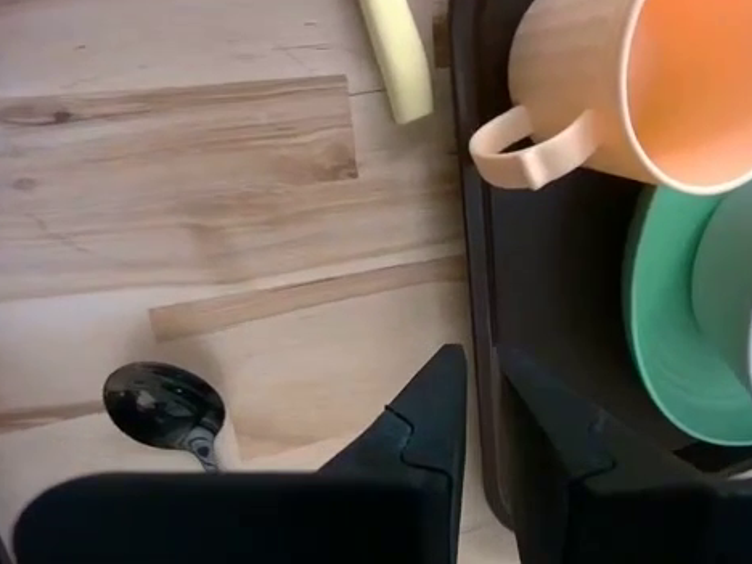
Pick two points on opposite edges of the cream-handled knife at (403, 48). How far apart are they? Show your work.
Physical span ~ 1.9 cm
Edge pixels: (377, 56), (421, 43)
Span in the image = sqrt((421 - 377)**2 + (56 - 43)**2) = 46 px
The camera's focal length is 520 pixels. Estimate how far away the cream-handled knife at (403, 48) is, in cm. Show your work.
Distance from the camera = focal length * physical span / span in the image = 520 * 1.9 / 46 = 21.5 cm
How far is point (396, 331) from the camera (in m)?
0.27
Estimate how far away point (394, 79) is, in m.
0.21
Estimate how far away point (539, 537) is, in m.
0.08
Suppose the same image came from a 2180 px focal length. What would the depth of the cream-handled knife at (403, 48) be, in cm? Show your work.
Distance from the camera = focal length * physical span / span in the image = 2180 * 1.9 / 46 = 90.0 cm
